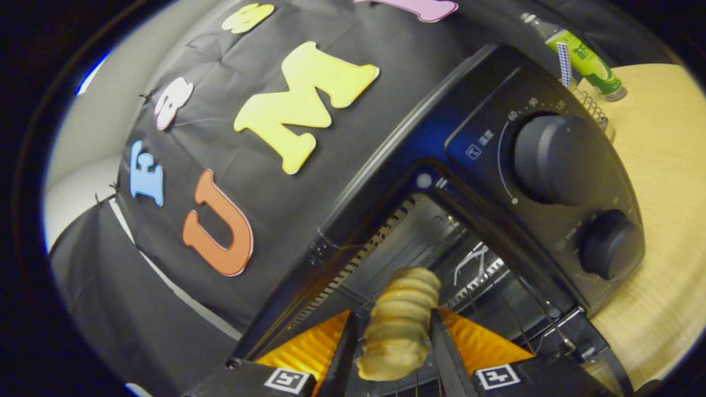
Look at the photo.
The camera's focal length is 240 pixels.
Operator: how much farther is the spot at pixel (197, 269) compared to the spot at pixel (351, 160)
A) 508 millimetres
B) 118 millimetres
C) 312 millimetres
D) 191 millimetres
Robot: D
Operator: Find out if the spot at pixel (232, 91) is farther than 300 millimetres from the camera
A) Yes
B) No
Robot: A
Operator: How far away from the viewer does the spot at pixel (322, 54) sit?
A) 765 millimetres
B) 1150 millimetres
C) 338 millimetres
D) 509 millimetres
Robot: D
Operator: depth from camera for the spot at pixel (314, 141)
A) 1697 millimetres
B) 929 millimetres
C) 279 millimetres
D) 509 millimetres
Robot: D
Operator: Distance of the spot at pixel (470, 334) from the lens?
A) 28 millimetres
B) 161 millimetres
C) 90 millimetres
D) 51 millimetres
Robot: C
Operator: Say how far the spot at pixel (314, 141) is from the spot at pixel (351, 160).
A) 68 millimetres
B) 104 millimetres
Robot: B
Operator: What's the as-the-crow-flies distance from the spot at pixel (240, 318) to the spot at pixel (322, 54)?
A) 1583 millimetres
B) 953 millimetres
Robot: B
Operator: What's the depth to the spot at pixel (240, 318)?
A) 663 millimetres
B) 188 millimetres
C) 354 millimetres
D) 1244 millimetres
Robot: A
